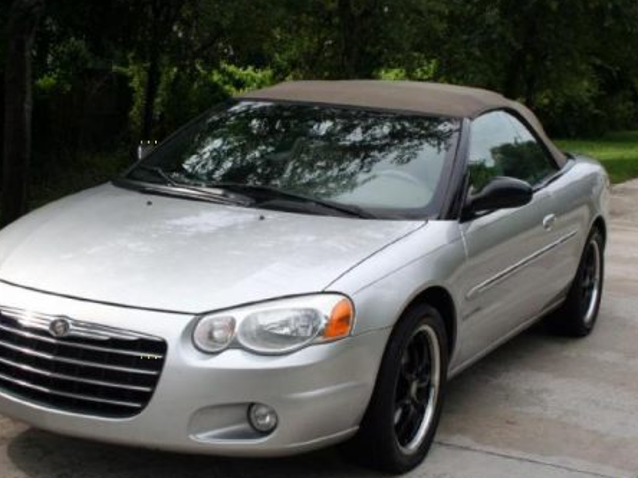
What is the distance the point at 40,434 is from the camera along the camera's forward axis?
4.97m

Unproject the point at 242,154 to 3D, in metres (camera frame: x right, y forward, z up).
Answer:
(-0.37, 5.65, 0.41)

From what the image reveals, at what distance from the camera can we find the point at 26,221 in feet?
16.7

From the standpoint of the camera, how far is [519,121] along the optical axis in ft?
21.9

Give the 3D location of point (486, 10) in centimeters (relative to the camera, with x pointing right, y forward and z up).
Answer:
(254, 1764, 347)

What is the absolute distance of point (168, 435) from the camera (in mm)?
4142

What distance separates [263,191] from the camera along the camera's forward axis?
5.33 m

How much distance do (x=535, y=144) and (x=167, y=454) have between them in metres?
3.04

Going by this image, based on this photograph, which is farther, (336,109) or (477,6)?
(477,6)

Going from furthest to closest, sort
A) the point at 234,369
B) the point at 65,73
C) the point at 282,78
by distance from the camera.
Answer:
1. the point at 282,78
2. the point at 65,73
3. the point at 234,369

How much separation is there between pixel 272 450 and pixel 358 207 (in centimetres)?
135

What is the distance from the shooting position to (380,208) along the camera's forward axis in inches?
204

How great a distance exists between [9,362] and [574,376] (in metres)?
3.22

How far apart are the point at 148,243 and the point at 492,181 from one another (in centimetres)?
168

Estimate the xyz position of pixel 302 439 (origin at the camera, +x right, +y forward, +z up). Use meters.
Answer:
(-0.06, 4.25, -0.73)

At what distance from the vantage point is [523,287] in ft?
19.6

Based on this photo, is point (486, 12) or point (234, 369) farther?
point (486, 12)

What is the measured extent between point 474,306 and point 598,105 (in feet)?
108

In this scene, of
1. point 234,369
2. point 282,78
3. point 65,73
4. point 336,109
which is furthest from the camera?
point 282,78

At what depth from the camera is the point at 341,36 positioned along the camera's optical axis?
13.3 metres

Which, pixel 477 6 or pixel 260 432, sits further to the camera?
pixel 477 6

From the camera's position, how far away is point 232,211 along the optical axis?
5.09m

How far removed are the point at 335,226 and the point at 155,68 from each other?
9766 millimetres
